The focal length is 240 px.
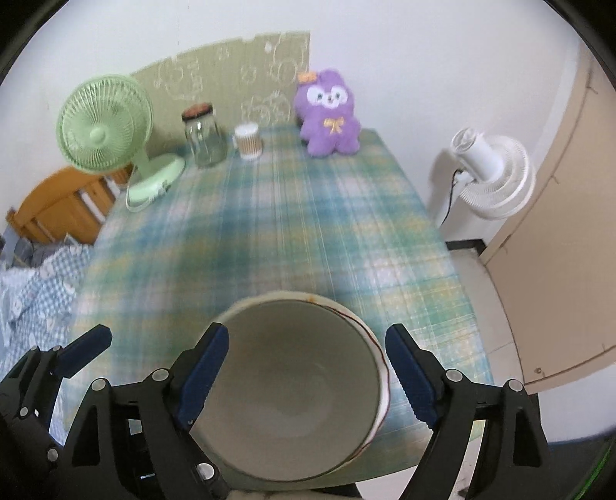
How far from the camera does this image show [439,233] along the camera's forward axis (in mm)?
364

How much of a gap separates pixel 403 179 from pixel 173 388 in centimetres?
50.4

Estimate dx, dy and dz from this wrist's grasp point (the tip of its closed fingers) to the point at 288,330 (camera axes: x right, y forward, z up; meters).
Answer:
(-0.014, 0.038, -0.012)

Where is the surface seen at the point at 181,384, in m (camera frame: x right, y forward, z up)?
(-0.044, 0.067, -0.042)

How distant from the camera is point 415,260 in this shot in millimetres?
335

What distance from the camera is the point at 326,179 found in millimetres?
441

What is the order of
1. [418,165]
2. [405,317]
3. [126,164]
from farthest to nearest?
[418,165]
[126,164]
[405,317]

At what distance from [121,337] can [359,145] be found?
0.630 meters

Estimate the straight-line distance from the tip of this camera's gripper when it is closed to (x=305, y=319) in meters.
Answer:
0.035

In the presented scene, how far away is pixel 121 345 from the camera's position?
26.6cm

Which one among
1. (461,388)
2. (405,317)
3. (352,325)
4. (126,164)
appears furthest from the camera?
(126,164)

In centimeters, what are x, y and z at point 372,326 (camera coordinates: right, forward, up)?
(8.3, 28.4, -7.9)

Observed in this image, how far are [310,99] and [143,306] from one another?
51.2cm

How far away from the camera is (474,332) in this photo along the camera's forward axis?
265 mm

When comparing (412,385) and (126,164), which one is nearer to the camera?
(412,385)

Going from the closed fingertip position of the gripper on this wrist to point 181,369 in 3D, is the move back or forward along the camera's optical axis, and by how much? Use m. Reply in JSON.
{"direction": "back", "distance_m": 0.055}

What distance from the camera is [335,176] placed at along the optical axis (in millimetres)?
446

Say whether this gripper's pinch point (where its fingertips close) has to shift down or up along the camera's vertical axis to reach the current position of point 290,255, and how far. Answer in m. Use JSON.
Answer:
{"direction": "up", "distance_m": 0.049}

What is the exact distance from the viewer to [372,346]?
14.1 cm

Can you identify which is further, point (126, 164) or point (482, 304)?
point (482, 304)

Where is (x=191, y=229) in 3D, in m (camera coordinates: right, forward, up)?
(-0.203, 0.383, 0.062)

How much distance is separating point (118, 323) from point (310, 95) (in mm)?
572

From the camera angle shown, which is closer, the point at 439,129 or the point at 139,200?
the point at 139,200

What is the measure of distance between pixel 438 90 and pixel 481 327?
1098mm

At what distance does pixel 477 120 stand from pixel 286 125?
2.085 ft

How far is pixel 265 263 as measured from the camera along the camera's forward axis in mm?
340

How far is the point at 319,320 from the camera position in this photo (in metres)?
0.161
